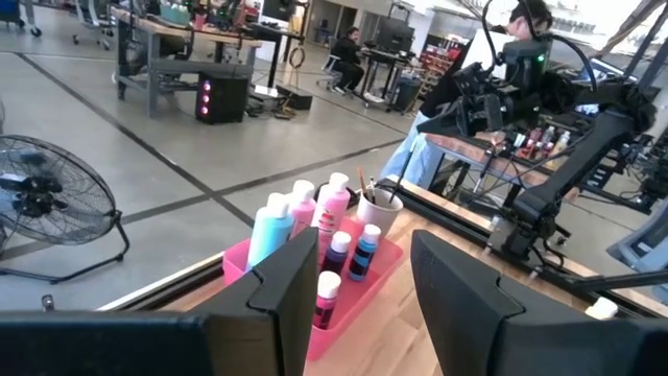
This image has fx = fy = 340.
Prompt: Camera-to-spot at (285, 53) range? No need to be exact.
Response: 488 centimetres

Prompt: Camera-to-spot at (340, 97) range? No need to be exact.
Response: 599 centimetres

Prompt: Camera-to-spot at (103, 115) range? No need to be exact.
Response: 304 centimetres

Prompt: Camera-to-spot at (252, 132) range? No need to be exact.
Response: 367 centimetres

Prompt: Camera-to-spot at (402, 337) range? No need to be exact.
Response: 50 centimetres

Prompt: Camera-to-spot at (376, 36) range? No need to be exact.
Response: 524 centimetres

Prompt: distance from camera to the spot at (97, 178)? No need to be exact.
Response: 130 centimetres

